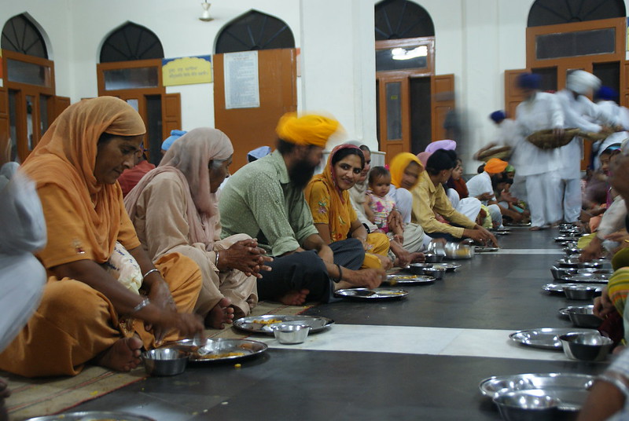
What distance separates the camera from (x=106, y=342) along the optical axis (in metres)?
2.15

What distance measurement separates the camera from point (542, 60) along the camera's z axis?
980cm

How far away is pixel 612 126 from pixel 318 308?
4716mm

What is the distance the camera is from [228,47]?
10.3m

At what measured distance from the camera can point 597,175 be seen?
5762 millimetres

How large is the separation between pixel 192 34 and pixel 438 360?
9114 mm

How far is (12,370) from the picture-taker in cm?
210

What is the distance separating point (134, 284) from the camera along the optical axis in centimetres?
232

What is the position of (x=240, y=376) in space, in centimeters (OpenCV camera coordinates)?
(-22, 49, 206)

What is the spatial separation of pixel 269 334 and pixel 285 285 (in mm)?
748

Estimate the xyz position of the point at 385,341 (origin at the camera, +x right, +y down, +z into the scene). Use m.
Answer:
(0.26, 0.47, 2.49)

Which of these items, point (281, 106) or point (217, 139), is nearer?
point (217, 139)

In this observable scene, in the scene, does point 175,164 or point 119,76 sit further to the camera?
point 119,76

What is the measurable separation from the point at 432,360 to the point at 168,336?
3.09 feet

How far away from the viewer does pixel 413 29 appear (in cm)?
1012

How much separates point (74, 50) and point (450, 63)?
584 centimetres

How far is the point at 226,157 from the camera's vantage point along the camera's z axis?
3.07 meters

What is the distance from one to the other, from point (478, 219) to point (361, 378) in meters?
5.98

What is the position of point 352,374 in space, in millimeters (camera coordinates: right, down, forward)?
(113, 485, 2053)

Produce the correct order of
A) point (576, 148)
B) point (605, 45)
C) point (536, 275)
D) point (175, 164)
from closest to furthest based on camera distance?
point (175, 164)
point (536, 275)
point (576, 148)
point (605, 45)

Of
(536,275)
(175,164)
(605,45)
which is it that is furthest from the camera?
(605,45)

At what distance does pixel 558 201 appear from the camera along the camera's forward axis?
789 cm

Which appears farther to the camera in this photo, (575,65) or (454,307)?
(575,65)
